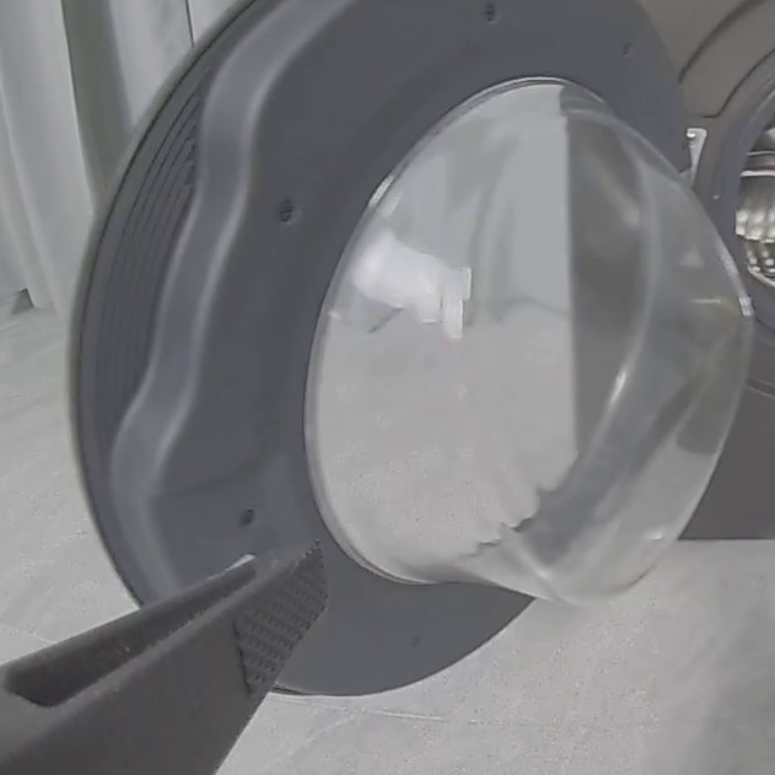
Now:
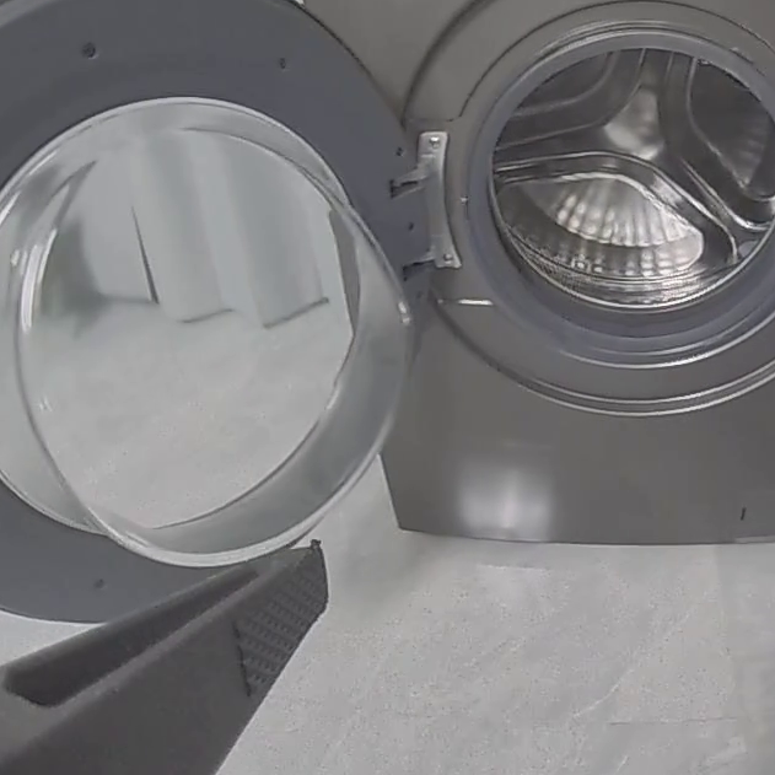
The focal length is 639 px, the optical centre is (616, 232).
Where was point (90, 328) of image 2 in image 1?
hidden
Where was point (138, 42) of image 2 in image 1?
[529, 8]
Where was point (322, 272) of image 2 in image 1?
hidden
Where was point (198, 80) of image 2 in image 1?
[568, 58]
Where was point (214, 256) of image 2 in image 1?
hidden
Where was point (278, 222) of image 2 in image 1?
hidden
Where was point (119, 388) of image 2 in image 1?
hidden
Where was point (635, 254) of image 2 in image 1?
out of view
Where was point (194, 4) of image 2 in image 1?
out of view
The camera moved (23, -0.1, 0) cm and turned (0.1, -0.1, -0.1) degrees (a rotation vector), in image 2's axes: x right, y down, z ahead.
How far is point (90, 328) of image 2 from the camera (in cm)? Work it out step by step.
Match in image 1: hidden, so can't triangulate
Depth ≈ 117.6 cm
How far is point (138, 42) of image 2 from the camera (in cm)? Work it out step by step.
Match in image 1: (529, 8)
Lens distortion: too large to triangulate
Depth ≈ 30.2 cm
